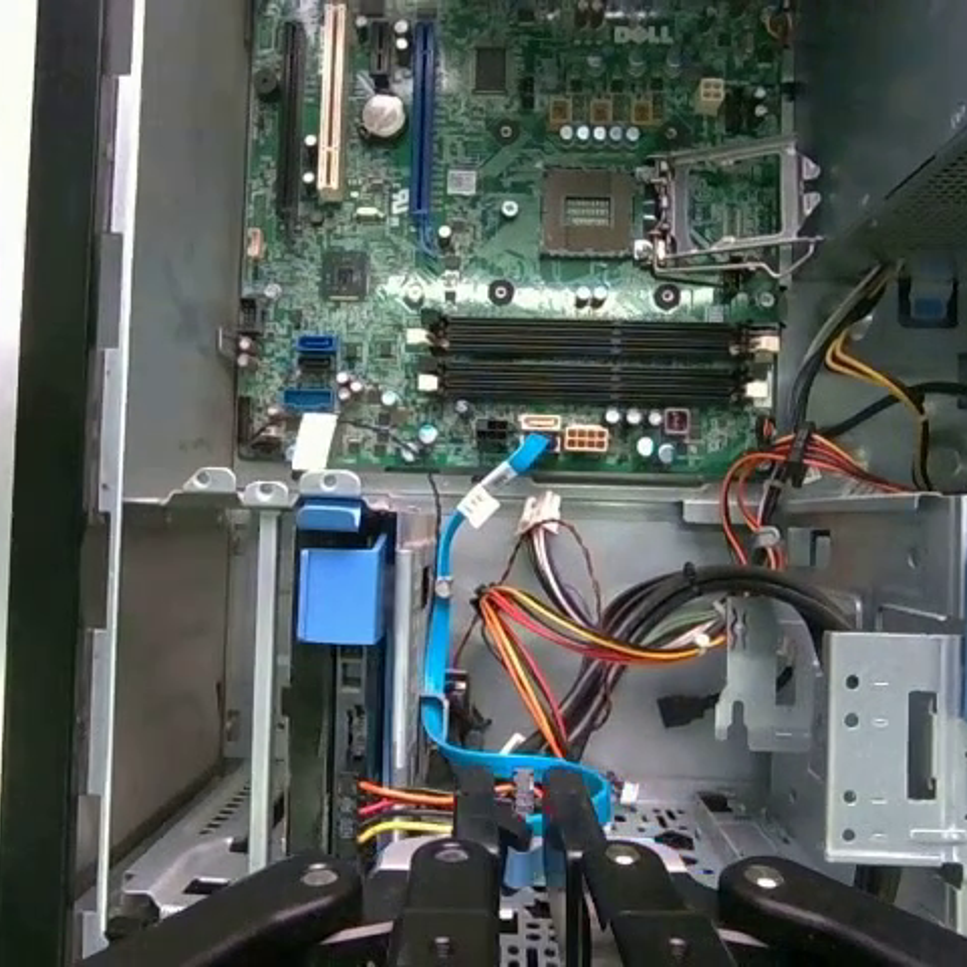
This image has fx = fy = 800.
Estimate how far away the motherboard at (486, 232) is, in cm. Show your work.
Physical size ≈ 24.1 cm
Edge pixels: (246, 225), (791, 241)
Size in the image = sqrt((791 - 246)^2 + (241 - 225)^2) = 545 px
Distance = focal length * physical size / size in the image = 800 * 24.1 / 545 = 35.4 cm
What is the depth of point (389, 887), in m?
0.11
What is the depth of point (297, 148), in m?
0.36
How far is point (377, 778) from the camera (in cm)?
22.8
